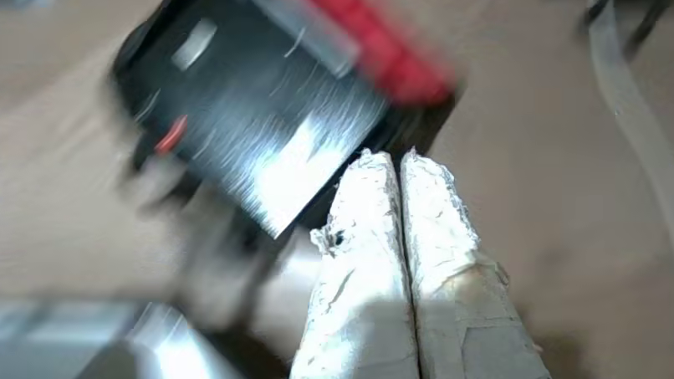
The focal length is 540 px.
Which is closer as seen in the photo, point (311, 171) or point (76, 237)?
point (311, 171)

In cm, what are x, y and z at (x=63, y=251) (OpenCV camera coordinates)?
(-38.7, 8.8, 76.2)

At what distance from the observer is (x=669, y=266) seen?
0.660 metres

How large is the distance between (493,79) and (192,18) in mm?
393

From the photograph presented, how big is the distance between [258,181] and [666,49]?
557 mm

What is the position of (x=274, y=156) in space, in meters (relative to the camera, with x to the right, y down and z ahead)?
(-0.068, -0.034, 0.583)

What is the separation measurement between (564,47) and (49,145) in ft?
2.418

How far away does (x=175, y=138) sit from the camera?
604 mm

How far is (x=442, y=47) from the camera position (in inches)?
29.25

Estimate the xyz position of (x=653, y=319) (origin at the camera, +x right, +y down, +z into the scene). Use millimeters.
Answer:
(394, 162, 654)

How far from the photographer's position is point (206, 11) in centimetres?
61.8

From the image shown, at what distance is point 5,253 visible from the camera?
30.44 inches

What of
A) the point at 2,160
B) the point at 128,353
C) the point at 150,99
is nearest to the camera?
the point at 128,353

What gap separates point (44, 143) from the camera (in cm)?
79.1

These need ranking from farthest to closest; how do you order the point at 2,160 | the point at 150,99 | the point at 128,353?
the point at 2,160
the point at 150,99
the point at 128,353

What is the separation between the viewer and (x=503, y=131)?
0.712 metres

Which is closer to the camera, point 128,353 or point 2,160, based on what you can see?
point 128,353

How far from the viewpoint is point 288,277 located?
0.716 metres

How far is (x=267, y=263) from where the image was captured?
0.724 metres

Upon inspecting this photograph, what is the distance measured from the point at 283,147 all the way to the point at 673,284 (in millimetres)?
511

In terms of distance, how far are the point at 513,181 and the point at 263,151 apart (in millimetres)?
331

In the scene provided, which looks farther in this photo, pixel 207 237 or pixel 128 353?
pixel 207 237

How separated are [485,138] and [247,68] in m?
0.323
